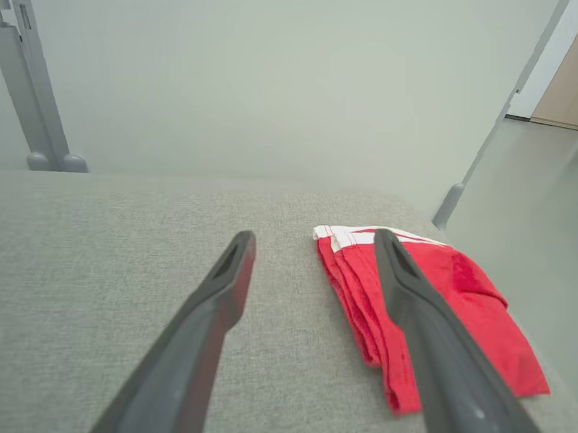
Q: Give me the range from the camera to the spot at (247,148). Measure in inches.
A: Around 26.4 inches.
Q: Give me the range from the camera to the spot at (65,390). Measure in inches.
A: Around 6.6 inches.
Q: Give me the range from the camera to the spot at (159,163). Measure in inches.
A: Around 26.1 inches.
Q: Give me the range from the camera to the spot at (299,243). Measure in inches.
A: Around 12.1 inches.
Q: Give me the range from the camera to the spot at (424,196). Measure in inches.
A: Around 33.4 inches.
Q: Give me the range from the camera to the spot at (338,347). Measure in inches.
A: Around 8.6 inches.
